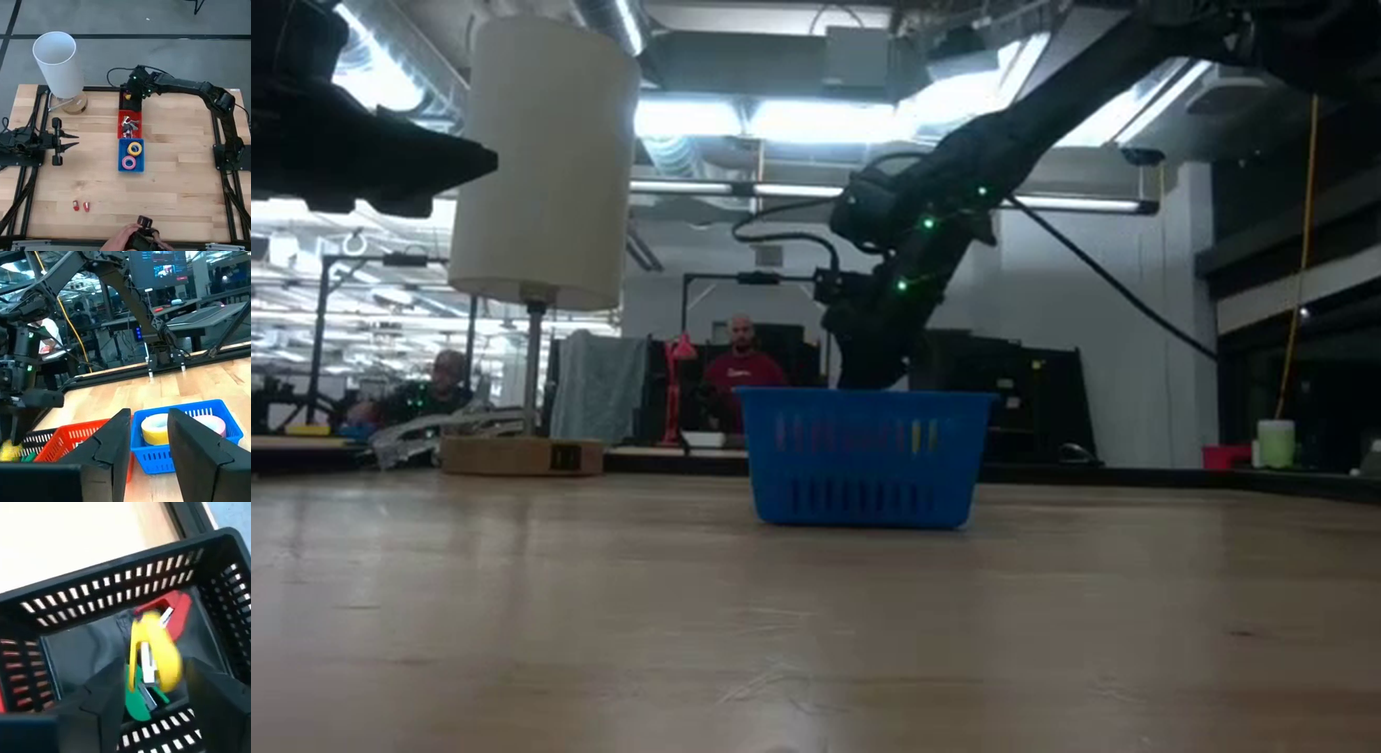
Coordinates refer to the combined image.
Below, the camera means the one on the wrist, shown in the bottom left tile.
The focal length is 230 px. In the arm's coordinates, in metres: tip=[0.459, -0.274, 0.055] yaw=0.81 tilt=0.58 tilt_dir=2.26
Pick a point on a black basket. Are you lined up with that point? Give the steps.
Black basket: at (243, 608)
Spot straight below the gripper: (144, 671)
Gap right in the picture ≈ 0.060 m
Gap up in the picture ≈ 0.039 m
Picture right, in the arm's axes = (cos(yaw), sin(yaw)) = (cos(0.81), sin(0.81)) = (0.689, 0.724)
Picture up, in the arm's axes = (-sin(yaw), cos(yaw)) = (-0.724, 0.689)
Move = gap right × picture right + gap up × picture up = 0.060 × (0.689, 0.724) + 0.039 × (-0.724, 0.689) = (0.013, 0.070) m
New position = tip + move = (0.459, -0.274) + (0.013, 0.070) = (0.472, -0.204) m
Distance to move = √(0.013² + 0.070²) = 0.071 m
Lined up (within 0.02 m)? 0.071 ≥ 0.02, so no
